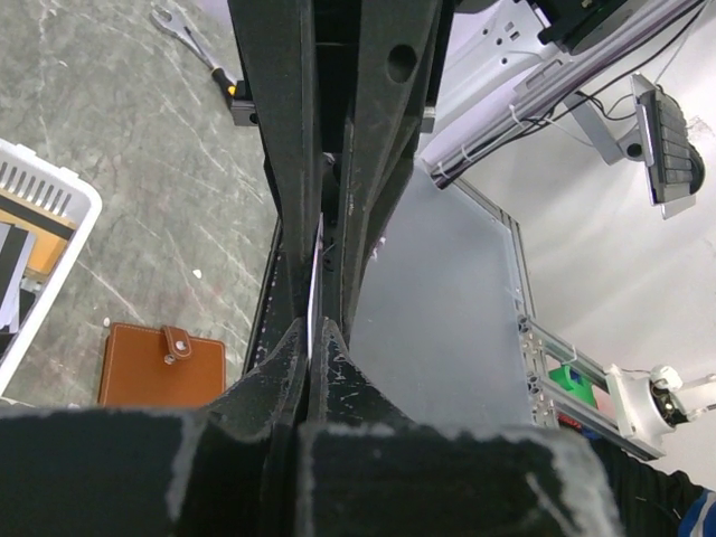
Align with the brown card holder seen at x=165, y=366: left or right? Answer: left
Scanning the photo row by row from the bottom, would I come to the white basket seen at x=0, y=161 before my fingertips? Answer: No.
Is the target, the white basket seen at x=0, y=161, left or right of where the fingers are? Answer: I'd say left.
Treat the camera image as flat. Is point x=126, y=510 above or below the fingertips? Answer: In the camera image, point x=126, y=510 is below the fingertips.
